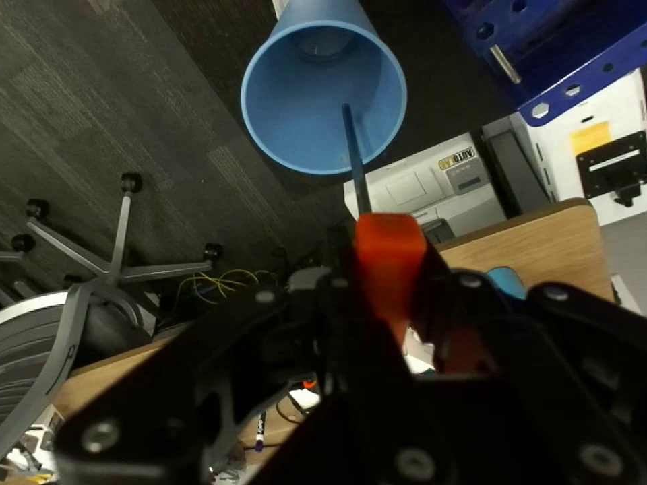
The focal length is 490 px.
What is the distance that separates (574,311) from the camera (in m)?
0.116

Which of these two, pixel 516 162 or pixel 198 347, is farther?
pixel 516 162

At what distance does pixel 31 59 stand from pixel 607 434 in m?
1.554

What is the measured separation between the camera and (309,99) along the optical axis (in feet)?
1.053

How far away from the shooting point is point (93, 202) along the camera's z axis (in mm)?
1591

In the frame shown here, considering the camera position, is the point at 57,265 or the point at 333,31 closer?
the point at 333,31

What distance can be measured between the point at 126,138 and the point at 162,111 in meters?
0.151

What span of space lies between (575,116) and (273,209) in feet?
2.965

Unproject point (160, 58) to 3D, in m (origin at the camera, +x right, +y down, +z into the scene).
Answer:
(-0.432, -0.487, 1.291)

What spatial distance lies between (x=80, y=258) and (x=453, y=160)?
1221mm

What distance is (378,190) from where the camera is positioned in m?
1.386

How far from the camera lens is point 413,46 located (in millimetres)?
370

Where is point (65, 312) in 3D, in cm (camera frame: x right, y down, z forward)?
(-66.8, 18.1, 124.5)

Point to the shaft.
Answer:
(356, 168)

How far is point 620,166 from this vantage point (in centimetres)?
110.4

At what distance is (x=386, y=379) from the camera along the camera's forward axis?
0.277ft

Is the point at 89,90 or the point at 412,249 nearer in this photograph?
the point at 412,249

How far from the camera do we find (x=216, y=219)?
164.6 cm
